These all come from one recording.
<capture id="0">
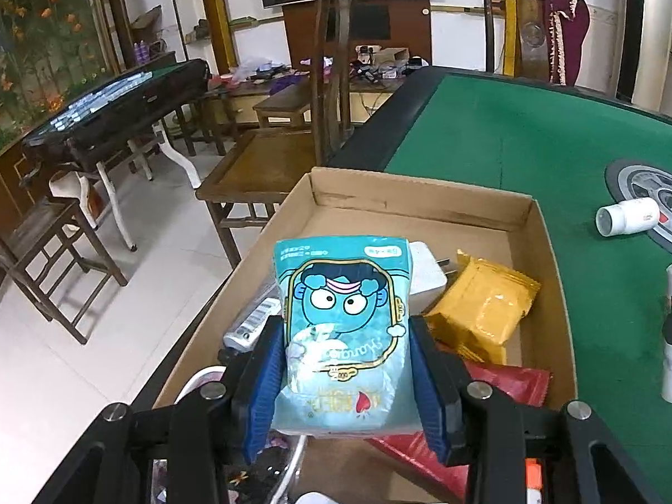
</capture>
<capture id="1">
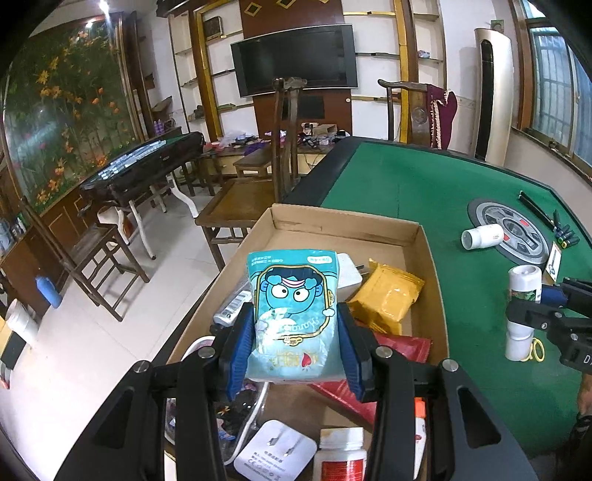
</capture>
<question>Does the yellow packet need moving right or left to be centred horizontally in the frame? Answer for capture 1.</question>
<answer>left</answer>
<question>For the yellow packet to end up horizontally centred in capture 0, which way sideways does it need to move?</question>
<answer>left</answer>
